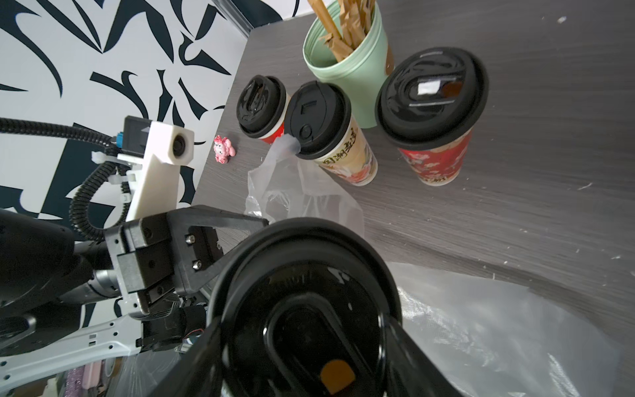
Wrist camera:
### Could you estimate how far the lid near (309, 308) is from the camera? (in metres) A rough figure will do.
0.09 metres

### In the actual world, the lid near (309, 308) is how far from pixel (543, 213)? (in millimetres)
330 millimetres

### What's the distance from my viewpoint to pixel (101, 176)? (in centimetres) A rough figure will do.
19 centimetres

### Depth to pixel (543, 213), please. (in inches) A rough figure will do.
10 inches

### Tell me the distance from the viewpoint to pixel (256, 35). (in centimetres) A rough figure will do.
70 centimetres

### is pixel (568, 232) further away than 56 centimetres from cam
Nope

